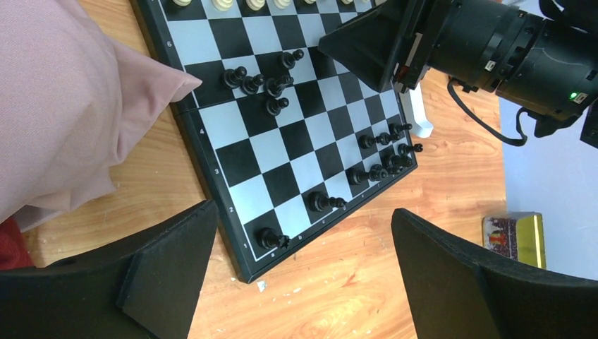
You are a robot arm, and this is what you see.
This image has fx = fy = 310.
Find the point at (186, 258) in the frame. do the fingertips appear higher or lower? Higher
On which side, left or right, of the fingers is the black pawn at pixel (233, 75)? Left
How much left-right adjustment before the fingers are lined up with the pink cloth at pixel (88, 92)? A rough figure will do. Left by 8 centimeters
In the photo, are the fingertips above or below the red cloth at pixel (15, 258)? Above
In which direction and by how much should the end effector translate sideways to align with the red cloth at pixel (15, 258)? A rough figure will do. Left by 13 centimeters
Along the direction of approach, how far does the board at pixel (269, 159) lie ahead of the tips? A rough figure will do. Around 9 centimeters
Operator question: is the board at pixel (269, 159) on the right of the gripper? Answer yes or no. No
